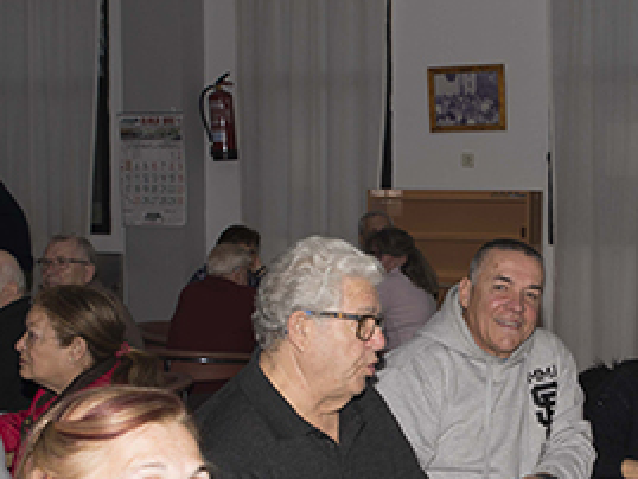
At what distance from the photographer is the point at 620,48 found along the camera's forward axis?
7.86 m

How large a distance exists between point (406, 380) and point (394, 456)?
66cm

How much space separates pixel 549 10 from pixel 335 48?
1.61 metres

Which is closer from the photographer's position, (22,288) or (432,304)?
(22,288)

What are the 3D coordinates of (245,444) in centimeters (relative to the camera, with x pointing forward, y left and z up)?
(232, 14, -40)

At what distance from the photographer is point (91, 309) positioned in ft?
11.4

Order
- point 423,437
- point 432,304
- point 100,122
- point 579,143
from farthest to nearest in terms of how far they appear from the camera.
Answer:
point 100,122 > point 579,143 > point 432,304 > point 423,437

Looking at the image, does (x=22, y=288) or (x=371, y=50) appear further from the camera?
(x=371, y=50)

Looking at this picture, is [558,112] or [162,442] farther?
[558,112]

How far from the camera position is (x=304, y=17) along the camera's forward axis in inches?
353

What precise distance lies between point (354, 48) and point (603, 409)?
18.1ft

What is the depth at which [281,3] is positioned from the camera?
29.6 feet

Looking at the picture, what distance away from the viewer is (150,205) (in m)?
9.19

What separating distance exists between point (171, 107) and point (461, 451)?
20.3ft

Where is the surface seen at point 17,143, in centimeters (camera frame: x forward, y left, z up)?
(1000, 232, 73)

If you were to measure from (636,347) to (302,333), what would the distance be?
19.0 ft

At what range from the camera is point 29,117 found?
995 centimetres

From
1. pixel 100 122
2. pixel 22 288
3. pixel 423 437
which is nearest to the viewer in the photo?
pixel 423 437

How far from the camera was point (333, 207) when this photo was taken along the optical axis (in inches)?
349

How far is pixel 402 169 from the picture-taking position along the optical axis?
28.6 feet

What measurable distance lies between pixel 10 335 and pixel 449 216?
4.60 m

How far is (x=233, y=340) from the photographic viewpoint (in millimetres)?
5818

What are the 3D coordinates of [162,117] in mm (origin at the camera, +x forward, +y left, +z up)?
(9124, 1112, 878)
